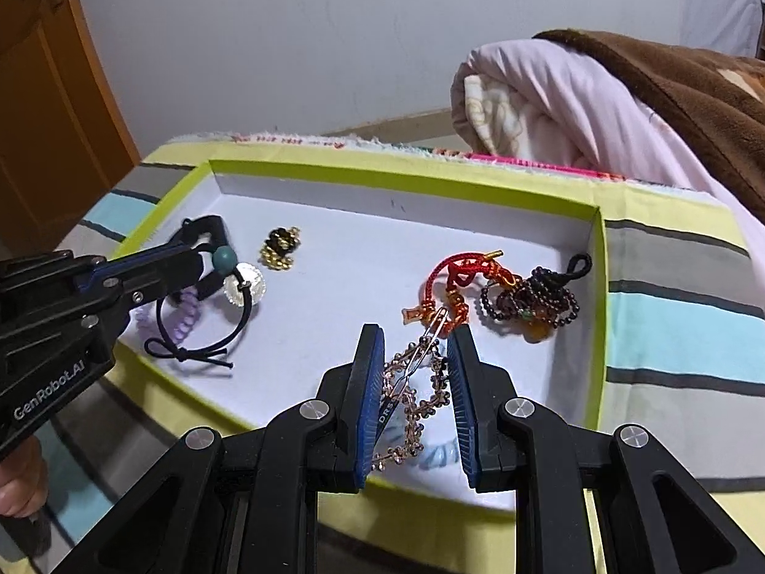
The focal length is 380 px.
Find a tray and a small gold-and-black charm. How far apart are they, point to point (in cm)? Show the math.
Tray: pixel (596, 297), depth ≈ 15.1 cm
Small gold-and-black charm: pixel (280, 247), depth ≈ 21.2 cm
Offset in the image plane ≈ 16.0 cm
Depth offset = 21.2 − 15.1 = 6.1 cm
Total distance = √(offset in the image plane² + depth offset²) = √(16.0² + 6.1²) = 17.1 cm
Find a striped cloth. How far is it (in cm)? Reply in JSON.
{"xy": [686, 340], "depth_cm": 14.8}
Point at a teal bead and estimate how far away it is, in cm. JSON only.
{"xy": [225, 255], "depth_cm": 17.8}
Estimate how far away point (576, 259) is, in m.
0.153
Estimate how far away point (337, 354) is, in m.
0.172
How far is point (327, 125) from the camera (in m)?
1.203
